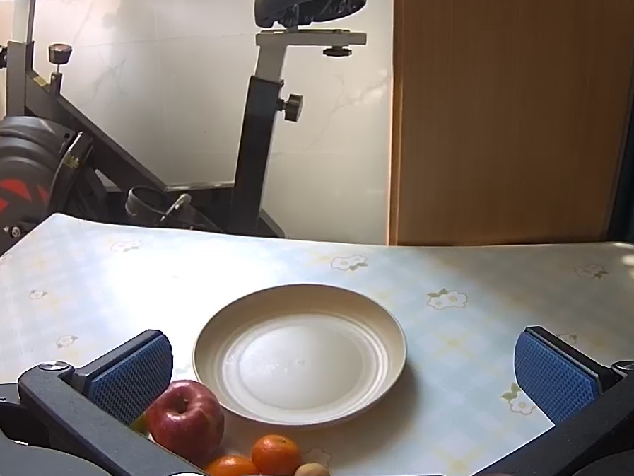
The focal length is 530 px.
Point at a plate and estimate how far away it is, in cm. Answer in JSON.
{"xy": [287, 354], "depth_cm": 48.9}
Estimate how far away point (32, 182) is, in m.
1.076
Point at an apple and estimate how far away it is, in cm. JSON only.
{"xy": [184, 418], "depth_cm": 35.4}
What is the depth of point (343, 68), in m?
1.220
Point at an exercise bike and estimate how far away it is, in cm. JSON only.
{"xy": [47, 159], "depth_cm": 104.8}
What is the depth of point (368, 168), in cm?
132.9
